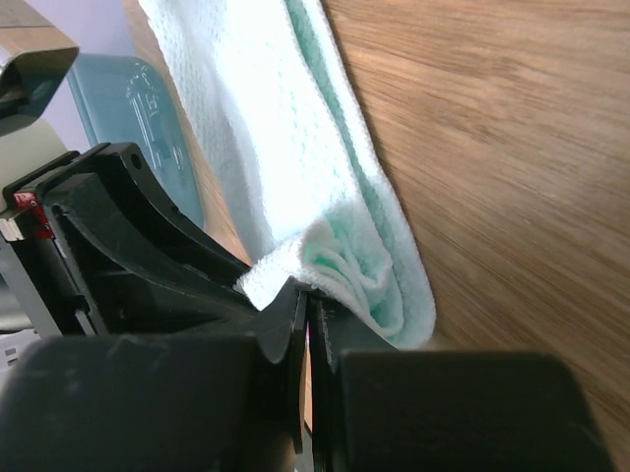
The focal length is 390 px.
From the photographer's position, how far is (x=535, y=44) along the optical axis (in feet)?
0.210

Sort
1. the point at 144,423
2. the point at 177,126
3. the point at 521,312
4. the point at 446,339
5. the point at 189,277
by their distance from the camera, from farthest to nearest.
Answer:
the point at 177,126 > the point at 189,277 > the point at 446,339 > the point at 521,312 > the point at 144,423

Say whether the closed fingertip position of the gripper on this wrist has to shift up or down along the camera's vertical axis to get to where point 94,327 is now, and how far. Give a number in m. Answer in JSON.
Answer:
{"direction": "down", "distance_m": 0.021}

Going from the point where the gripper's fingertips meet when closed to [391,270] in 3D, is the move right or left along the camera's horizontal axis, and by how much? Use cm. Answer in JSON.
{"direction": "right", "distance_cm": 2.5}

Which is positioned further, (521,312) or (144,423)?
(521,312)

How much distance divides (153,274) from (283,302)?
0.075 meters

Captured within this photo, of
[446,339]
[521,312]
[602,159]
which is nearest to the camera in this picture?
[602,159]

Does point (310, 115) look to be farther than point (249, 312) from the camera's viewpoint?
No

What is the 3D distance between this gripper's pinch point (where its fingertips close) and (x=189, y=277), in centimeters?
5.5

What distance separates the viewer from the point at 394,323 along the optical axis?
11.5cm

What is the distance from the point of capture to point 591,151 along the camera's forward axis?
0.202 ft

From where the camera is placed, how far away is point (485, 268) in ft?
0.292

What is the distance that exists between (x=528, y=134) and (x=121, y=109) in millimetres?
352

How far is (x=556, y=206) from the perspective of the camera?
0.228ft

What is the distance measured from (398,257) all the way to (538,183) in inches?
1.94

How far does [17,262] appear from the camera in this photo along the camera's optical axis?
143 mm

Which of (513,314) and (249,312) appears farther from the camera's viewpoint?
(249,312)

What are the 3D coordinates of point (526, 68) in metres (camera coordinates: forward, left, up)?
(0.066, -0.037, 0.029)

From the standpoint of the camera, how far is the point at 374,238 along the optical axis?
0.114 m

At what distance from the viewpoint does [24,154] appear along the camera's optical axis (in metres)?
0.155

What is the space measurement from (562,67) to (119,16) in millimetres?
645

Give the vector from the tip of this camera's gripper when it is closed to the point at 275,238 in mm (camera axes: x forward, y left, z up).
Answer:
(21, 15, 17)

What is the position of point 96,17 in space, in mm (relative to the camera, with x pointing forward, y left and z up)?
(531, 306, 305)

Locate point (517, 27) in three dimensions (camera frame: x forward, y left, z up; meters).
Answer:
(0.065, -0.034, 0.036)

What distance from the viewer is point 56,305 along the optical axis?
156 millimetres

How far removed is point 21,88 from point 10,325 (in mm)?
105
